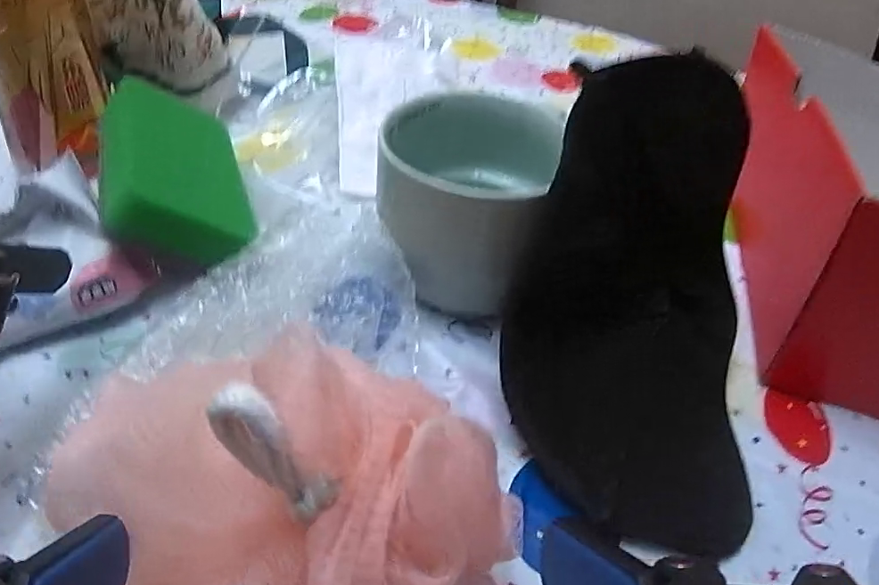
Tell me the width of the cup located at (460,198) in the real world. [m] ~0.061 m
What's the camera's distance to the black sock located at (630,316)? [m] ~0.256 m
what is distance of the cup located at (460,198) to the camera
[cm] ~22.6 cm
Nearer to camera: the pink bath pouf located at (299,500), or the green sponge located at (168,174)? The pink bath pouf
